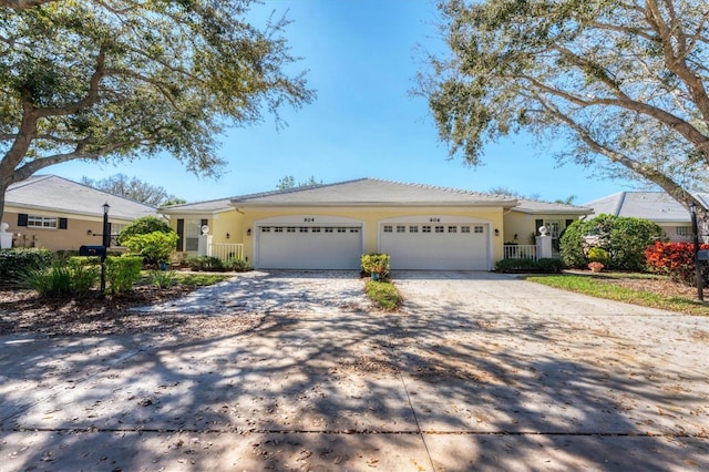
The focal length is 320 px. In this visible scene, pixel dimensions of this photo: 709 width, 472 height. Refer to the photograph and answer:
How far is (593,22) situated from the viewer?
6219 millimetres

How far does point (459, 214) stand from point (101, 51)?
1265 centimetres

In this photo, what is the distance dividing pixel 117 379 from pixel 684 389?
5.41m

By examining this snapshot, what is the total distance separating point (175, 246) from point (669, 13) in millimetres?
17448

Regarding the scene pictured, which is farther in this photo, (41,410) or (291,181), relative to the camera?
(291,181)

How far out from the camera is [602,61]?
283 inches

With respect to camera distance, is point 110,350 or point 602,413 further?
point 110,350

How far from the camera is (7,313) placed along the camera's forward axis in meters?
5.77

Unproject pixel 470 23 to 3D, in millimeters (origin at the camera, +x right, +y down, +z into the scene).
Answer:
(2454, -4498, 6715)

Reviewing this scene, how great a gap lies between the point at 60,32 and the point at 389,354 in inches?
446

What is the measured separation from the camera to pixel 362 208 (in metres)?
13.4

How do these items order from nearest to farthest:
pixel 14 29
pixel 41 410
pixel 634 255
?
pixel 41 410
pixel 14 29
pixel 634 255

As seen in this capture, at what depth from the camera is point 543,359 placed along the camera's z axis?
3.73 metres

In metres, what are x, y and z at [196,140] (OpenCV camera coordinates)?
(-5.56, -3.38, 11.16)

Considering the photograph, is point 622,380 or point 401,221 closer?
point 622,380

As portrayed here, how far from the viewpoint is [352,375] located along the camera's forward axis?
323 centimetres

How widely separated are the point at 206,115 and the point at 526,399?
1170 centimetres

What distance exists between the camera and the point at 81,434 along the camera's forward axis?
7.20 feet

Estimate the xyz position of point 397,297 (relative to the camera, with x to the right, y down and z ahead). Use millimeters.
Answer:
(961, 1385, 7137)

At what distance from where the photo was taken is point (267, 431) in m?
2.24

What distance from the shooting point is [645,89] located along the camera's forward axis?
328 inches

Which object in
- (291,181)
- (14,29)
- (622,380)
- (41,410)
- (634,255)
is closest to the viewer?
(41,410)

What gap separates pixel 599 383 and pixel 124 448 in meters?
4.00
